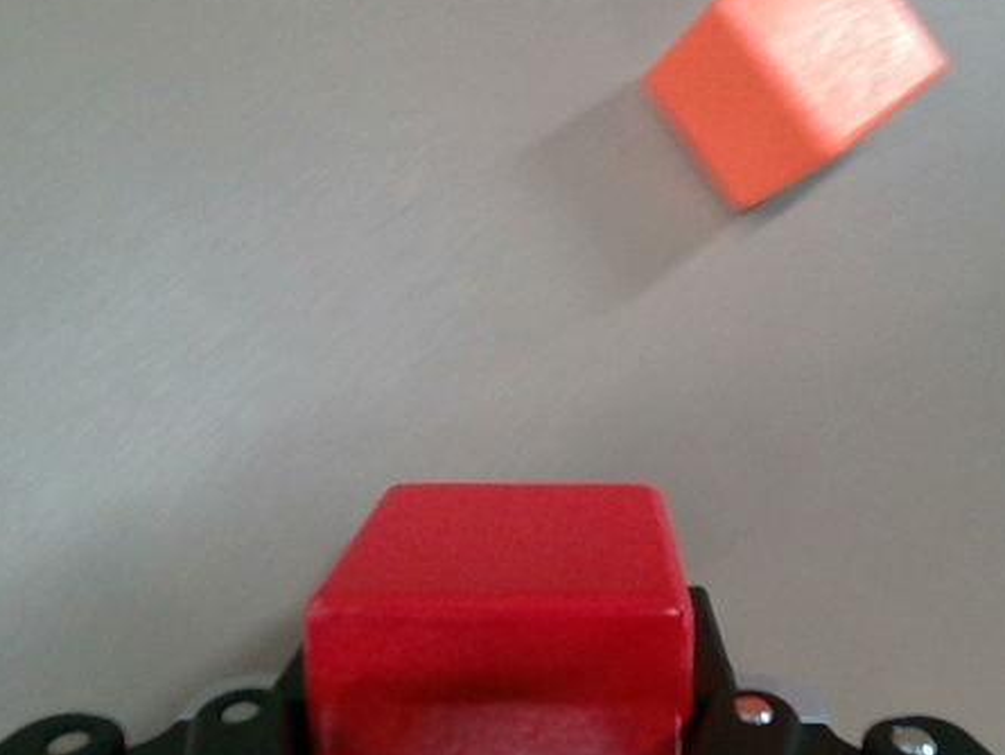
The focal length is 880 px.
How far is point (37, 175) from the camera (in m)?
0.19
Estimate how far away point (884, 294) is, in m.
0.27
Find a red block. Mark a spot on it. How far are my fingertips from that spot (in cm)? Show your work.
Where the fingertips would meet: at (519, 633), depth ≈ 16.4 cm
Red block: at (500, 629), depth ≈ 11.1 cm
Ahead = object depth − fingertip depth = 11.1 − 16.4 = -5.3 cm
Right of the fingertips ≈ 0.1 cm
Down from the fingertips ≈ -2.0 cm
Total distance = √(ahead² + right² + down²) = √((-5.3)² + 0.1² + (-2.0)²) = 5.7 cm
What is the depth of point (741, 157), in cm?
23.1
